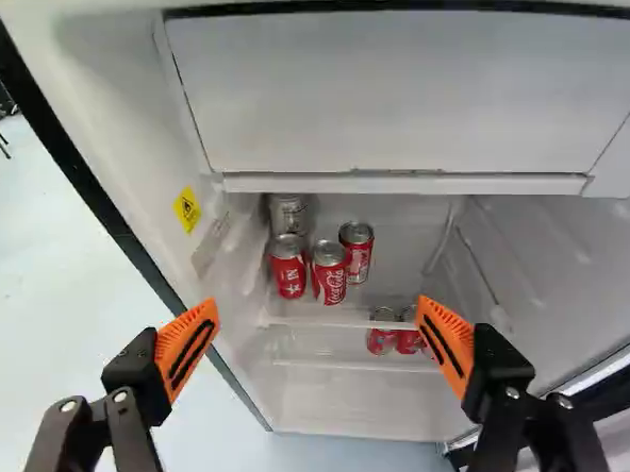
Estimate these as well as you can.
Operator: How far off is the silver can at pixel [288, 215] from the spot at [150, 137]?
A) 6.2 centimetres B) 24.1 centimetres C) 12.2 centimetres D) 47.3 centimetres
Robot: B
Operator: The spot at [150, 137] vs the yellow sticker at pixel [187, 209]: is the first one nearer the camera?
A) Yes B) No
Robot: A
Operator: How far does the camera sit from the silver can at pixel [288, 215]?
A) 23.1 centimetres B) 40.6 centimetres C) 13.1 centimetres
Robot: B
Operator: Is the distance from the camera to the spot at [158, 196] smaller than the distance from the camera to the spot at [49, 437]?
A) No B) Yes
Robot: A
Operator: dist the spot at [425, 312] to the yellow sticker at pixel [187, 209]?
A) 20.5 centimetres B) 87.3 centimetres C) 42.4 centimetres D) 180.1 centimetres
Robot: A
